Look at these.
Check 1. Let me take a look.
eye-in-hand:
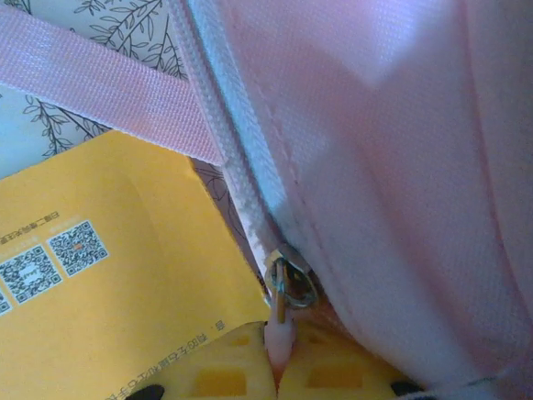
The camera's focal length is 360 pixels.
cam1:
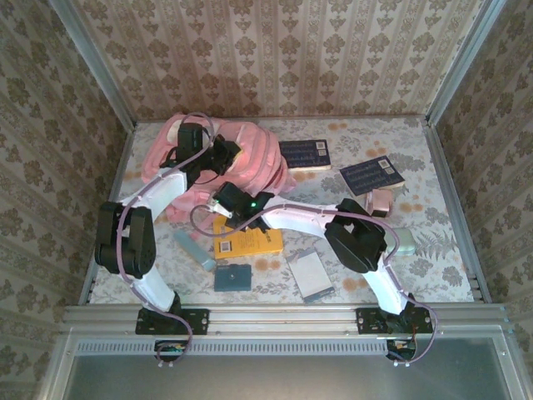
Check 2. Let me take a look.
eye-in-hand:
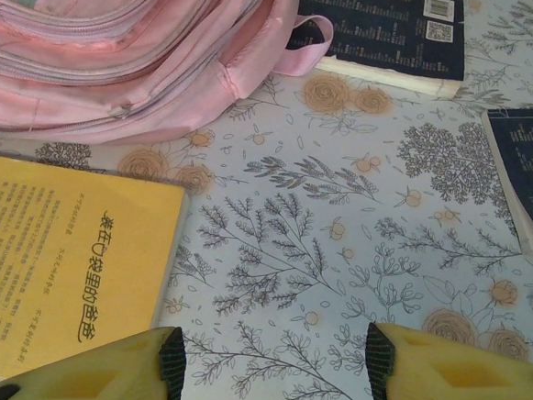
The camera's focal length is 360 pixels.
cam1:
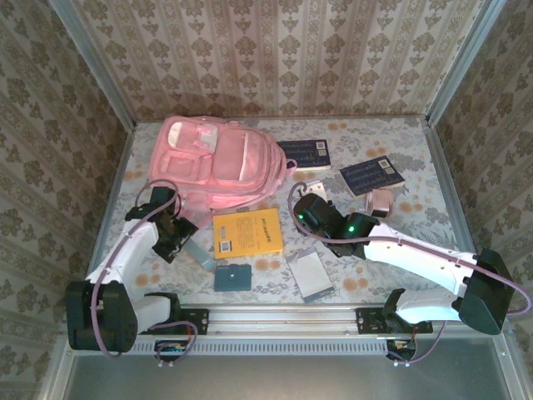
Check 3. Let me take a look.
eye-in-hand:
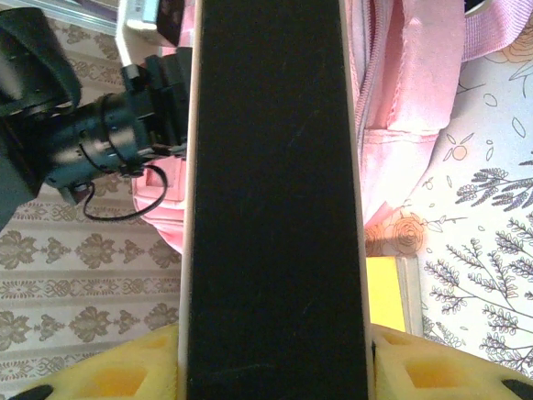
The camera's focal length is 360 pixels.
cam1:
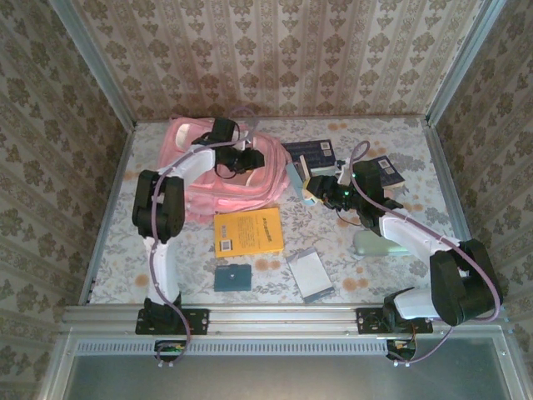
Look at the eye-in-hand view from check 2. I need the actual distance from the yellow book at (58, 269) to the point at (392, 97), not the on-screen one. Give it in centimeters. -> approximately 30.2 centimeters
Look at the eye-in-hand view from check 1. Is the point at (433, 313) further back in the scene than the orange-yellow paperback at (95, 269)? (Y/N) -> N
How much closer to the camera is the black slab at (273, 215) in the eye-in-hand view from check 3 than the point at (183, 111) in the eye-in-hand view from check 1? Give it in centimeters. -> 4.7 centimeters
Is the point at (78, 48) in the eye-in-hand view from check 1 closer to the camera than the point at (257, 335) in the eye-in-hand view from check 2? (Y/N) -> Y
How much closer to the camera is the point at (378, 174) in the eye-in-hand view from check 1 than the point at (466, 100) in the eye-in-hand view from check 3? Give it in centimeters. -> 13.3 centimeters
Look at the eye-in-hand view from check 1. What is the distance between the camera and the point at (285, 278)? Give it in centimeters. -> approximately 8.2 centimeters
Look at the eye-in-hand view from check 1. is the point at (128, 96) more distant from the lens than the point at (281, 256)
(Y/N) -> Y
